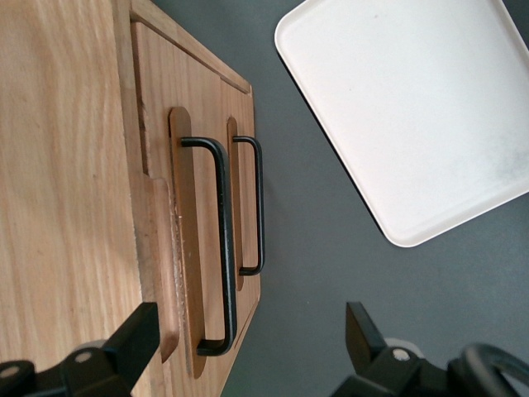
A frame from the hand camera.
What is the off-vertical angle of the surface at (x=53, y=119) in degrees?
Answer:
87 degrees
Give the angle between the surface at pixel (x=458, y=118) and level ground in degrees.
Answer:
0 degrees
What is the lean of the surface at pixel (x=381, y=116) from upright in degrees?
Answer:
89 degrees
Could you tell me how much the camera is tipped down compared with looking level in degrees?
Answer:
75 degrees
